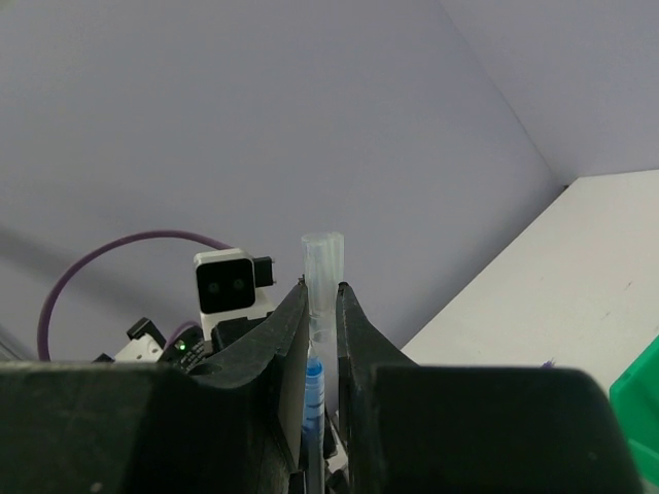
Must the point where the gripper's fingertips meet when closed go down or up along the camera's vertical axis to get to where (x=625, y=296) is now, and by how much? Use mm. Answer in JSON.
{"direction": "down", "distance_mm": 50}

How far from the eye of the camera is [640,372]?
34.2 cm

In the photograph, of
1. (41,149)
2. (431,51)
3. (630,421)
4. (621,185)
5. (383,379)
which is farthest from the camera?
(431,51)

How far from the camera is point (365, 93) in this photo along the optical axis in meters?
0.787

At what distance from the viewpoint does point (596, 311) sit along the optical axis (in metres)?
0.531

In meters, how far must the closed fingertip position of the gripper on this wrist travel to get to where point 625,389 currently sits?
0.332

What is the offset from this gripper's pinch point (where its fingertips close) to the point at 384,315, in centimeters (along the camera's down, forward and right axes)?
(12.7, 67.7, 10.0)

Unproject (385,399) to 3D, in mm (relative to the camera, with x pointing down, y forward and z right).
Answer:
(13, 33, 4)

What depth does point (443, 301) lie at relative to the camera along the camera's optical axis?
33.78 inches

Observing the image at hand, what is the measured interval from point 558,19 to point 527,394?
78.5cm

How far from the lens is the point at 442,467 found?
29 millimetres

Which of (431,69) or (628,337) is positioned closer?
(628,337)

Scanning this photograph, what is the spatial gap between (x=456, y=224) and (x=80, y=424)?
0.871m

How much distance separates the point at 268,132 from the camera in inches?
29.21

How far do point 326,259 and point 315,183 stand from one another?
25.26 inches

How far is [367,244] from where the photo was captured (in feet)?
2.649

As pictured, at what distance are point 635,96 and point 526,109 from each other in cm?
22.4

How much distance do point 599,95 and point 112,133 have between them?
0.824 meters

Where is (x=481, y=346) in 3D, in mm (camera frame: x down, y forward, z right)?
(161, 632, 224)

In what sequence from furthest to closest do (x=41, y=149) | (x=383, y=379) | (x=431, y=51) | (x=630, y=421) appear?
(x=431, y=51) → (x=41, y=149) → (x=630, y=421) → (x=383, y=379)

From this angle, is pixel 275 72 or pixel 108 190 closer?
pixel 108 190

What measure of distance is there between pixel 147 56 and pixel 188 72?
7.0 cm

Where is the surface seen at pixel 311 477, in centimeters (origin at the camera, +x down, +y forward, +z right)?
(10.4, 17.9, -1.2)

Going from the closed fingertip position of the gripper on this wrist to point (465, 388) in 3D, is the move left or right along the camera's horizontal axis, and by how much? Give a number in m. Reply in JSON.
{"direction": "right", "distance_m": 0.016}

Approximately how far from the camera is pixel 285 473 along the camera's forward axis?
0.089 meters

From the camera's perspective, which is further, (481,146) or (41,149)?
(481,146)

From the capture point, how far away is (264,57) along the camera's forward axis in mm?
731
